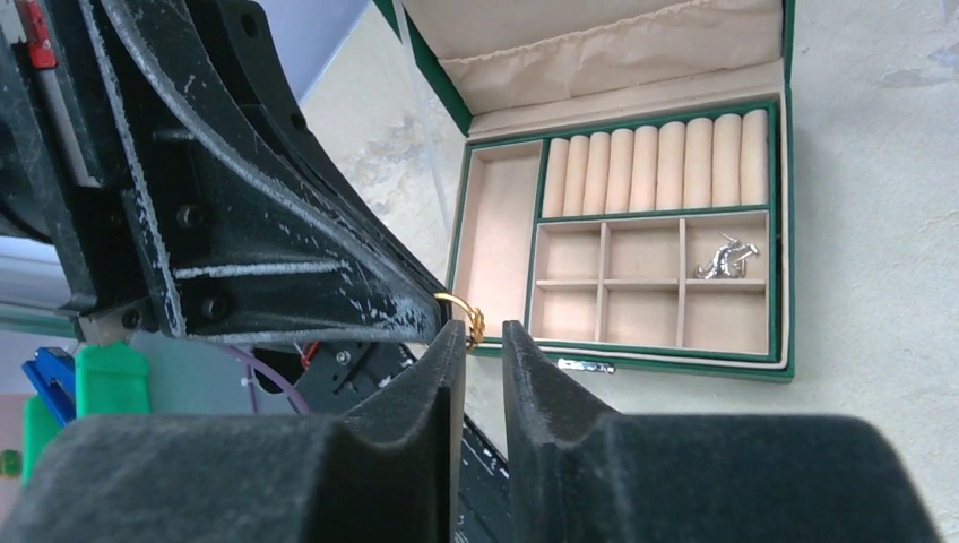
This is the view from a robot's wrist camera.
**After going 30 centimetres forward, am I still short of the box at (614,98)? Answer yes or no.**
No

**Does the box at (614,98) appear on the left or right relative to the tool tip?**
Pretty sure it's right.

